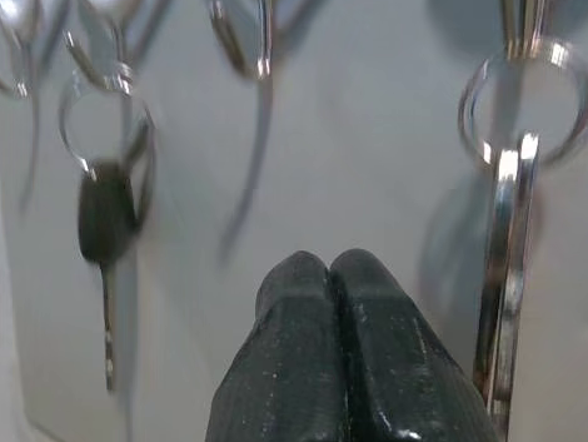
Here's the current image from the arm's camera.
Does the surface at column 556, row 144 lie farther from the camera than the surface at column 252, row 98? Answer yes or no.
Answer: no
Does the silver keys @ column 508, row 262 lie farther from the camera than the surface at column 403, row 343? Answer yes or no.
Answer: yes
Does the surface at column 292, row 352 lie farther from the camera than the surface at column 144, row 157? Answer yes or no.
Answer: no
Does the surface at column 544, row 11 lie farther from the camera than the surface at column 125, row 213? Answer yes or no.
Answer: no
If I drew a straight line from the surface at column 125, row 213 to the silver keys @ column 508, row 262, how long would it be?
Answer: ~112 mm
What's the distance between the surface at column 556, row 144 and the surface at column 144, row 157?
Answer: ~114 mm
